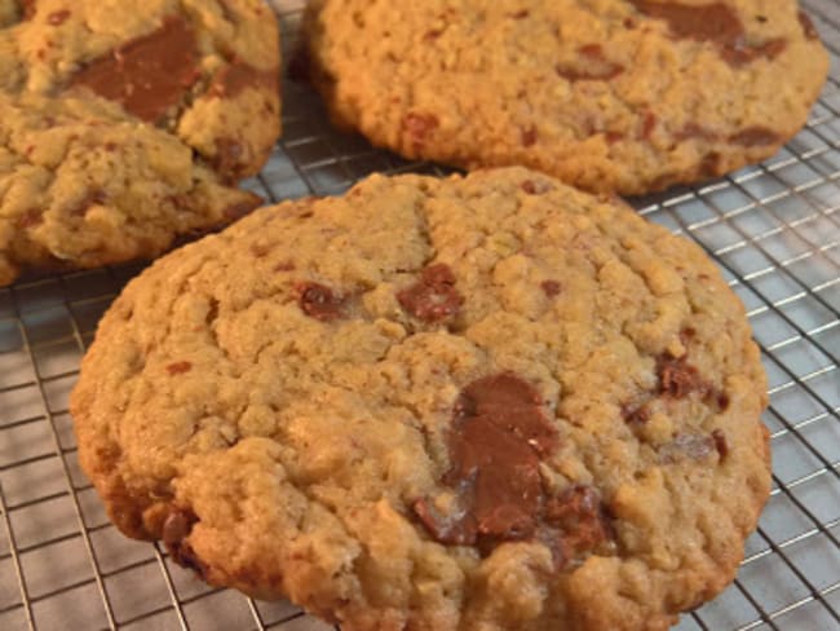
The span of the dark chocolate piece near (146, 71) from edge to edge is 12 millimetres.
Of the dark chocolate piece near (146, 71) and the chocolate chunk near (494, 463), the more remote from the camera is the dark chocolate piece.
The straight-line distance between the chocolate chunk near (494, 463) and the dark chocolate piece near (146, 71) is 94 millimetres.
